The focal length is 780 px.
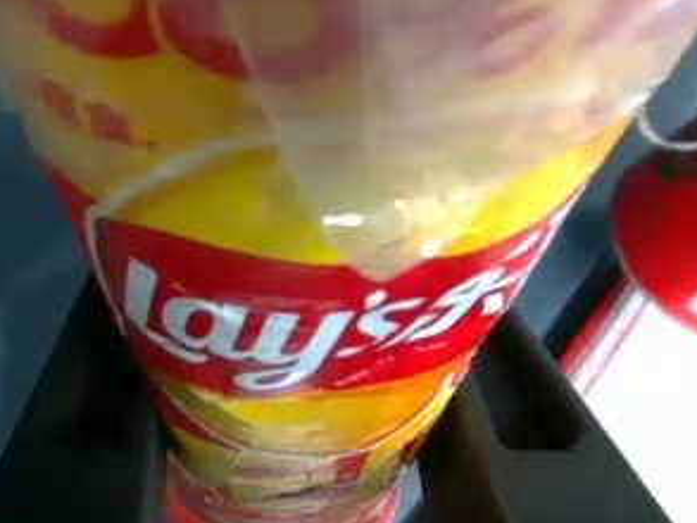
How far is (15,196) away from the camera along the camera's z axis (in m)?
0.256

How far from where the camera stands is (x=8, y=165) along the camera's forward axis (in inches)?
10.27

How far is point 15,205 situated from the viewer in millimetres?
255

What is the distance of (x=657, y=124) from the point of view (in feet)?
0.987

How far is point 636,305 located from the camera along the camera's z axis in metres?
0.288

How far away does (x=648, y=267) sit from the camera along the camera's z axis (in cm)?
26.0

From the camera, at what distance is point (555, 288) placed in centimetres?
27.1

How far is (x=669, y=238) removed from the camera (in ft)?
0.819
